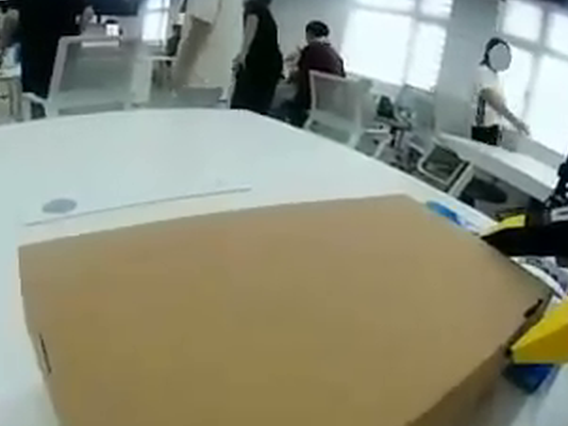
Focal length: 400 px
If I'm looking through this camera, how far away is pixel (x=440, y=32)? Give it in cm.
Pixel (x=440, y=32) lies at roughly 449.7 cm from the camera.

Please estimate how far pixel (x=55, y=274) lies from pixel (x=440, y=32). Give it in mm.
Going straight from pixel (x=55, y=274) to pixel (x=440, y=32) covers 5418 mm.

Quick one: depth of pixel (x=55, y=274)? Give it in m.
Pixel (x=55, y=274) sits 0.142 m from the camera.

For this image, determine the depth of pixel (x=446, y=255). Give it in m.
The depth of pixel (x=446, y=255) is 0.238 m.

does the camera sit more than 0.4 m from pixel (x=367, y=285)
No.

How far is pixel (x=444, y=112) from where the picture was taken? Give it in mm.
Seen from the camera, pixel (x=444, y=112) lies at a depth of 2601 mm.

